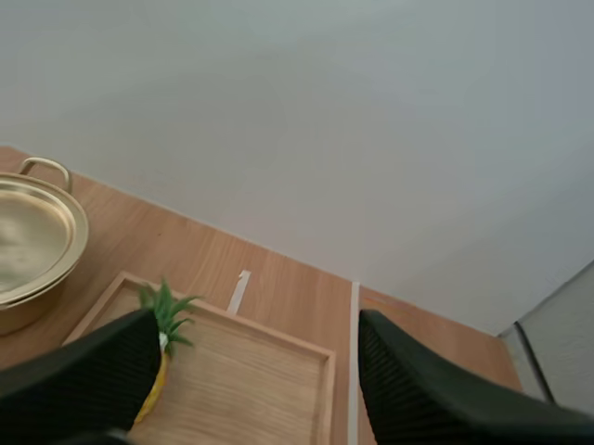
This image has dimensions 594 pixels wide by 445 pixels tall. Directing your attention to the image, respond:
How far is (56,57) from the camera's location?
16.33 inches

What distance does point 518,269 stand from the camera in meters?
0.513

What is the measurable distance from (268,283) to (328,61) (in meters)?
0.286

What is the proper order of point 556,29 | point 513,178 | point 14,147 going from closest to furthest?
point 556,29, point 513,178, point 14,147

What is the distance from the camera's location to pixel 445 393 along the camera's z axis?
0.064 meters

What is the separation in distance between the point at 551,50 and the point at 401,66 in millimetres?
145

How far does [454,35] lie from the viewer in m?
0.355

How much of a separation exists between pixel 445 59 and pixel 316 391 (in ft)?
1.244

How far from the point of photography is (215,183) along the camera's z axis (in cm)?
48.9

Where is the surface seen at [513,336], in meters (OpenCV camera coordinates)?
(0.348, 0.179, 0.578)

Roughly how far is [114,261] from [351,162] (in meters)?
0.310

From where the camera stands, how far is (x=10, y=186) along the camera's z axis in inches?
14.07

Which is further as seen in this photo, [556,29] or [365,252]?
[365,252]

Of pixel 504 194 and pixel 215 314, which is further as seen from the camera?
pixel 504 194

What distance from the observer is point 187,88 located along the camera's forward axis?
41.8 centimetres

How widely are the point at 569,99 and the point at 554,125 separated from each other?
0.093 ft

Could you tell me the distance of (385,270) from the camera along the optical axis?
0.540 meters

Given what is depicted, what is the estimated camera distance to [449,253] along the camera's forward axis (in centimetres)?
51.1

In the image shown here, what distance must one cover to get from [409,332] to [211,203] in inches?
13.50

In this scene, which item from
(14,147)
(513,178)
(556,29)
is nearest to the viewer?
(556,29)

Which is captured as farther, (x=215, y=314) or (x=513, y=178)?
(x=513, y=178)

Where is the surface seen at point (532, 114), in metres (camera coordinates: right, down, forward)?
(0.255, -0.123, 0.390)

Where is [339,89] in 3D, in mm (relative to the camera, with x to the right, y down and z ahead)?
(44, -152, 399)
